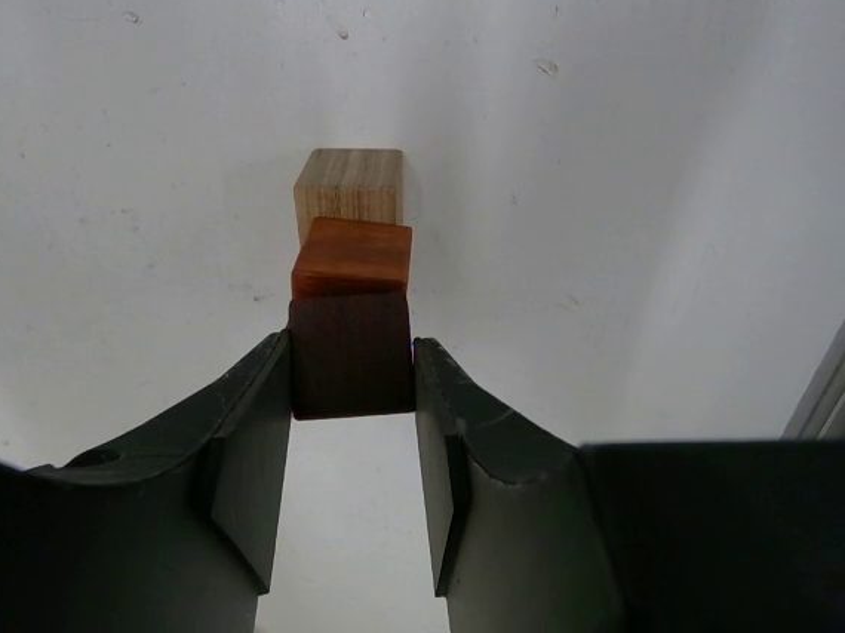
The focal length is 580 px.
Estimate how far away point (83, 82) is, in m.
0.184
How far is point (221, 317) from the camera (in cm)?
23.4
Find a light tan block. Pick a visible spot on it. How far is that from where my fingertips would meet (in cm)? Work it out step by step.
Where the fingertips would meet: pixel (352, 348), depth ≈ 14.9 cm
Light tan block: pixel (352, 184), depth ≈ 16.5 cm
Ahead = object depth - fingertip depth = 16.5 - 14.9 = 1.6 cm
Right of the fingertips ≈ -0.1 cm
Down from the fingertips ≈ -4.5 cm
Total distance = √(ahead² + right² + down²) = √(1.6² + (-0.1)² + (-4.5)²) = 4.8 cm
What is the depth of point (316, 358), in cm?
14.6
